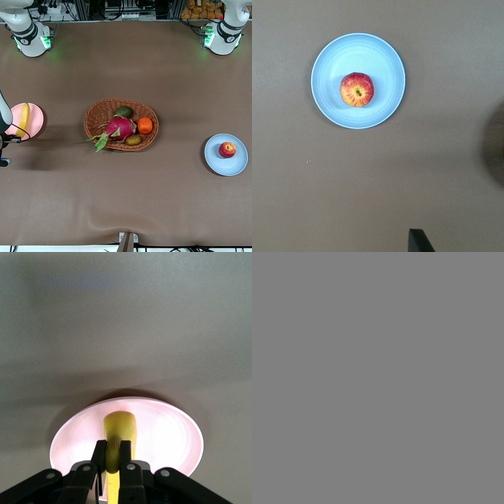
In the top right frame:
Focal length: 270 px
[request] Estimate the straight-line distance from the gripper tips to the apple at (357,90). Use mm. A rough figure will do.
[reply] 411 mm.
